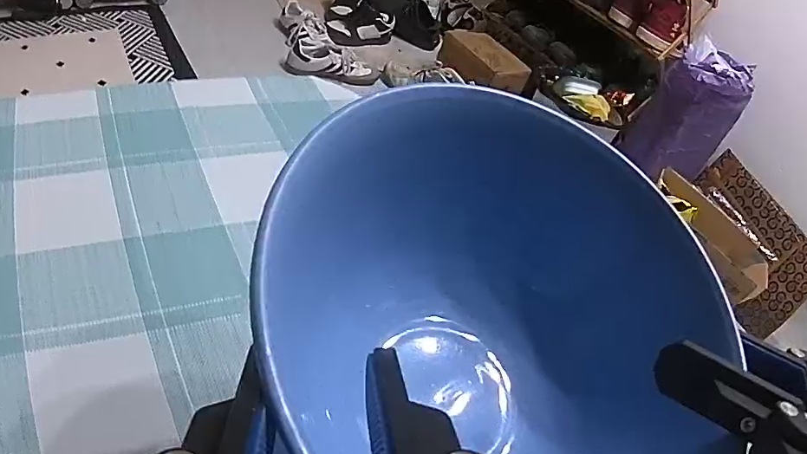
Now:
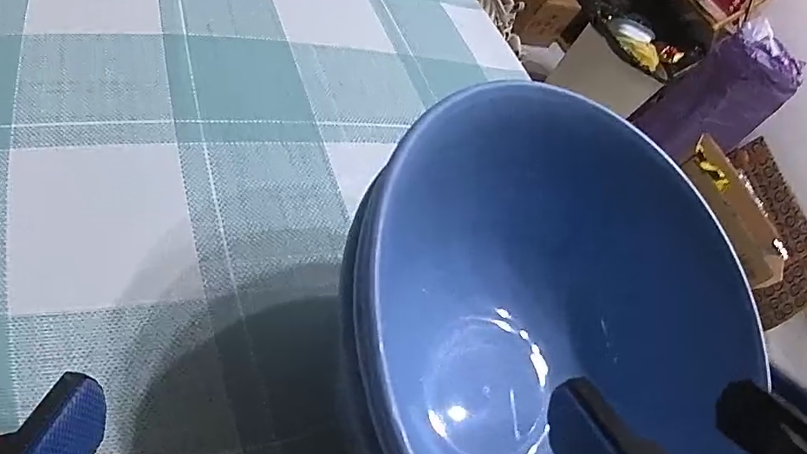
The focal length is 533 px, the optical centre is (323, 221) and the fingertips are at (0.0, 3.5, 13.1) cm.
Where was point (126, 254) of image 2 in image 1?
[120, 419]
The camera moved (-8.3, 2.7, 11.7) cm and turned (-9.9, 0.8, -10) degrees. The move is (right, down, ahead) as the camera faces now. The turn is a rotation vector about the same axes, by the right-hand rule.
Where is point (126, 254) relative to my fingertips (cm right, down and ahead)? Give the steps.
Match in image 1: (120, 419)
Lens distortion: too large to triangulate
Estimated depth ≈ 20.0 cm
Right of the camera ≈ -7.8 cm
Down from the camera ≈ 1.3 cm
From the fingertips = (right, down, depth) − fingertips = (-7.8, 1.3, 20.0) − (0.0, 3.5, 13.1) = (-7.8, -2.2, 6.9) cm
Between the fingers? no
